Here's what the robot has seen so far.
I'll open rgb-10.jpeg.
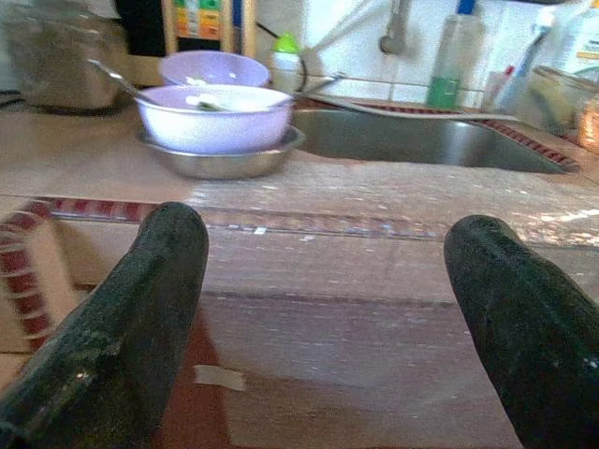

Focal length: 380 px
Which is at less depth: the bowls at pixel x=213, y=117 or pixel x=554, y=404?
pixel x=554, y=404

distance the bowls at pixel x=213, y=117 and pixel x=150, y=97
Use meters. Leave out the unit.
0.106

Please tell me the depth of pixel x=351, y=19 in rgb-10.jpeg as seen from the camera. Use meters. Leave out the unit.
0.734

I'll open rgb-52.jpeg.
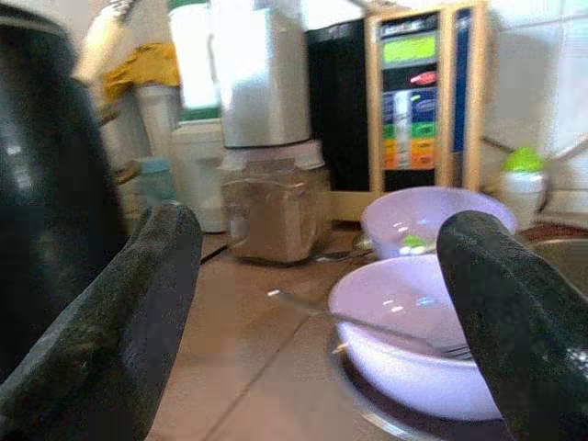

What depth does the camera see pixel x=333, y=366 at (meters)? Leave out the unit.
0.232

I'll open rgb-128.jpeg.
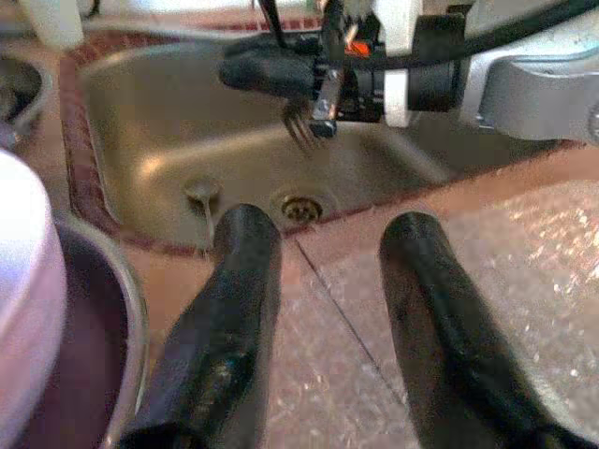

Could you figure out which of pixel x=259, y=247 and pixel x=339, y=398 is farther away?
pixel x=339, y=398

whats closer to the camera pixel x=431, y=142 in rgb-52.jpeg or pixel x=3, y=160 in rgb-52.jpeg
pixel x=3, y=160 in rgb-52.jpeg

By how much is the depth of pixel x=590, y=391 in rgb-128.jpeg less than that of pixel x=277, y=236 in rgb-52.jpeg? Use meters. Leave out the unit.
0.293

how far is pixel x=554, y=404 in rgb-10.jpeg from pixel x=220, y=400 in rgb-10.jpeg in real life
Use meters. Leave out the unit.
0.493

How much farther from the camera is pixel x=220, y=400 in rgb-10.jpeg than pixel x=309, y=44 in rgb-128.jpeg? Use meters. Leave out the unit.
0.279

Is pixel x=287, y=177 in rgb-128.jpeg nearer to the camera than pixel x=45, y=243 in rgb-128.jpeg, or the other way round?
pixel x=45, y=243 in rgb-128.jpeg

